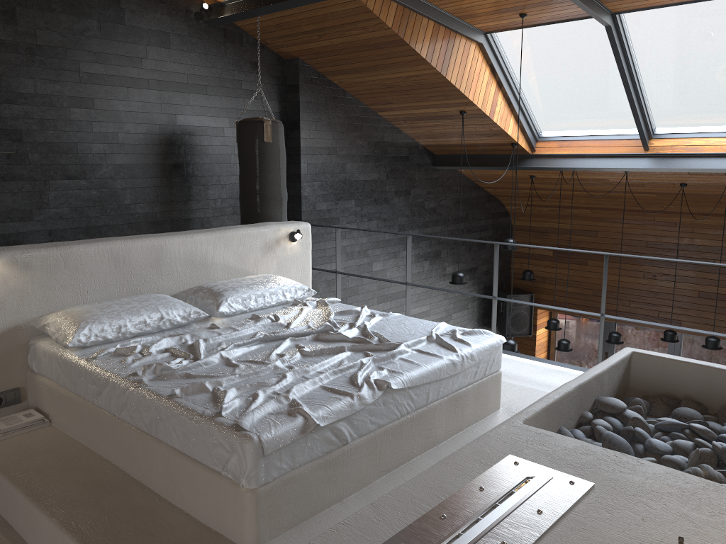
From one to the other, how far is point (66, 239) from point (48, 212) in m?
0.25

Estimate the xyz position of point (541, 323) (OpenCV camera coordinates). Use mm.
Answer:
(2921, 863, 10301)

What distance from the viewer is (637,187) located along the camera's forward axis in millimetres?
7717

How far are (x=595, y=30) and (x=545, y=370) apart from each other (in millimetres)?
3313

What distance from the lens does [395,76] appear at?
633 cm

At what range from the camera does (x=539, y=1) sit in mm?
5432

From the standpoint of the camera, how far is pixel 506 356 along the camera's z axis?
5160 mm

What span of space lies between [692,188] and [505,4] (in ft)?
11.2

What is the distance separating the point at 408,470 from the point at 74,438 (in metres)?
1.69

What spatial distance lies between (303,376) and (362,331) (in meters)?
0.77

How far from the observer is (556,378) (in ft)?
15.2

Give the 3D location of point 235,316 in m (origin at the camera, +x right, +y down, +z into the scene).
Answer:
(-0.80, 0.29, 3.94)

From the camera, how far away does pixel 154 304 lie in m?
3.60

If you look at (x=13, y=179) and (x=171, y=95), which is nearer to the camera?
(x=13, y=179)

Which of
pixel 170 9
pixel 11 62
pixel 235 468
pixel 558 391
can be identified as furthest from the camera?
pixel 170 9

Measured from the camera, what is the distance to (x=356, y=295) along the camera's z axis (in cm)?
755

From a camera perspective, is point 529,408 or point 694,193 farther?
point 694,193

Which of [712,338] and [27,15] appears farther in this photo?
[712,338]

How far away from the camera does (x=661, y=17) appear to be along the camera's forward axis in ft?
18.0

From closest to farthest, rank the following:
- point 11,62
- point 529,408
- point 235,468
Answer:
1. point 235,468
2. point 529,408
3. point 11,62

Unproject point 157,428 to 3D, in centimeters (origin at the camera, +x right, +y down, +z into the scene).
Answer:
(-86, 66, 263)

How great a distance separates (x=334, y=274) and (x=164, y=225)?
2161mm

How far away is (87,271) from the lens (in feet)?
12.1
